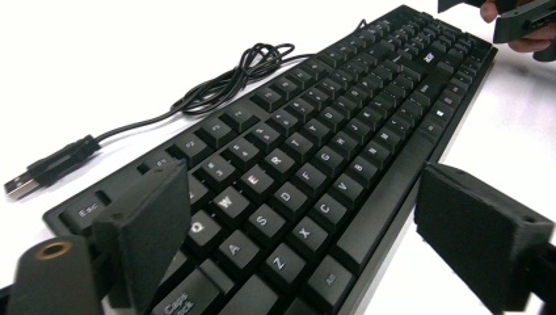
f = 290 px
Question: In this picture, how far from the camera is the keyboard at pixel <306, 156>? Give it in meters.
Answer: Around 0.170 meters.

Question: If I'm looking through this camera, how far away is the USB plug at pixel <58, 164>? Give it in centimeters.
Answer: Around 14.9 centimeters.

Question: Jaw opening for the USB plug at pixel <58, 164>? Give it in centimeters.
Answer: Around 1.3 centimeters.

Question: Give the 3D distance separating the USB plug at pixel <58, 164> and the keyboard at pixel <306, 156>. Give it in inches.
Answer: Around 5.3 inches.

